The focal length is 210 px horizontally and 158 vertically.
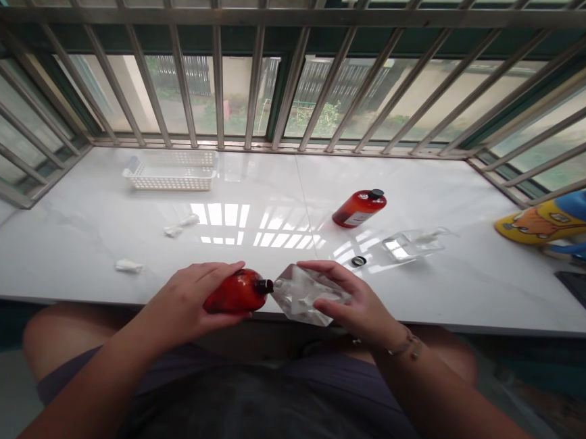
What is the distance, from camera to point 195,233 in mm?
1440

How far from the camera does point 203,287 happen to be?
0.814ft

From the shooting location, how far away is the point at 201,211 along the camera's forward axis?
1.22 m

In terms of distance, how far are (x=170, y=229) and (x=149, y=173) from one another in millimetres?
328

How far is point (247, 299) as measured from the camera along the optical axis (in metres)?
0.27

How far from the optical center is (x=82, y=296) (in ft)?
1.16

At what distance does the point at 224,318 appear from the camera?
0.27m

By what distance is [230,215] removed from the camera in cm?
120.0

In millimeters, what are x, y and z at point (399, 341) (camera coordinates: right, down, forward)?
(119, 192, 309)

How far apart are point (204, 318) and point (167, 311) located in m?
0.05

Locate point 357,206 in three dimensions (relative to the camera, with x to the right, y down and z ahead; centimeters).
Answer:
(13.6, -4.2, 54.6)

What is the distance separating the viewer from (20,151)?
815mm

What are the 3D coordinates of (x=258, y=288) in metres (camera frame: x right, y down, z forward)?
(-0.047, 0.121, 0.281)

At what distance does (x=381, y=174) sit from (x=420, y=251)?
524 millimetres

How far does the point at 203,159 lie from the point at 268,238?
62.28 inches

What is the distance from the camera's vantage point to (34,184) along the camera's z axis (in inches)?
16.73

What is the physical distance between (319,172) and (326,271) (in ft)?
2.22
